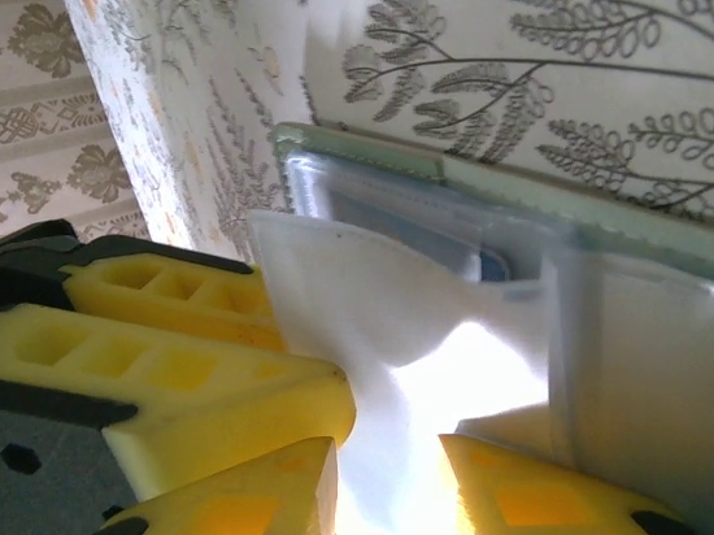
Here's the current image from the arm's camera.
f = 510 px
If this photo were cropped to just its right half, would most of the holder seen at (506, 188) survive the crop?
=> yes
Should a planner that only sees the right half of the picture be able to grasp the holder seen at (506, 188)?
=> yes
